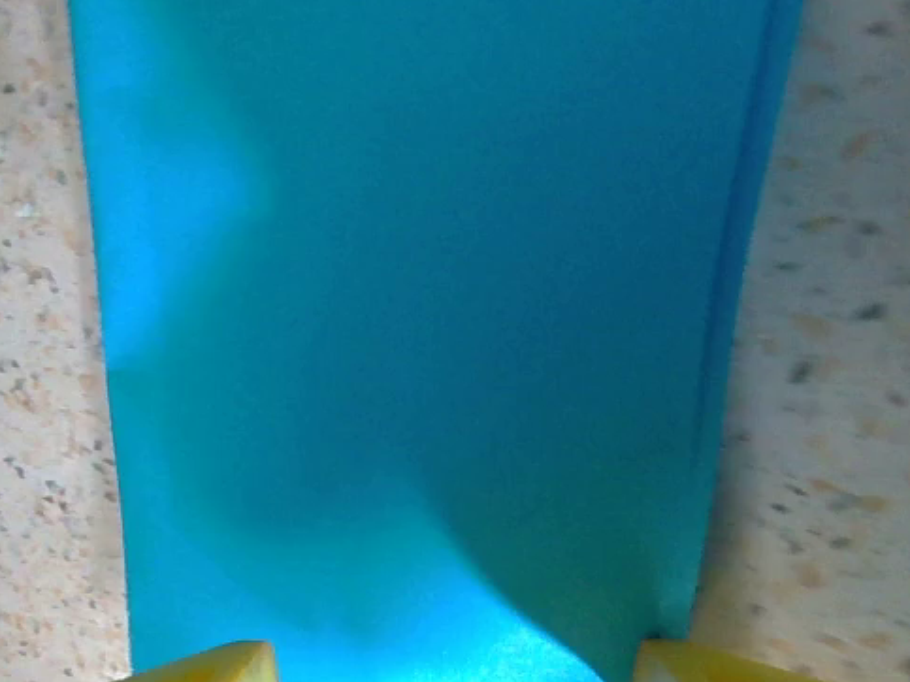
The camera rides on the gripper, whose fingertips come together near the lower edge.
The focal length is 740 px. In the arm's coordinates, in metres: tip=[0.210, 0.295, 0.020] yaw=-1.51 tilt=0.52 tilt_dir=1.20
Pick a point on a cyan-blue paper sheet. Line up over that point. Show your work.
Cyan-blue paper sheet: at (426, 194)
Spot straight below the gripper: (489, 638)
Gap right in the image ≈ -0.007 m
Gap up in the image ≈ 0.060 m
Image right, in the arm's axes = (cos(yaw), sin(yaw)) = (cos(-1.51), sin(-1.51)) = (0.061, -0.998)
Image up, in the arm's axes = (-sin(yaw), cos(yaw)) = (0.998, 0.061)
Move = gap right * image right + gap up * image up = -0.007 * (0.061, -0.998) + 0.060 * (0.998, 0.061) = (0.059, 0.011) m
Target = tip + move = (0.210, 0.295) + (0.059, 0.011) = (0.269, 0.306) m
Length of the move = sqrt(0.059^2 + 0.011^2) = 0.060 m
Lined up already (within 0.02 m)? 0.060 >= 0.02, so no
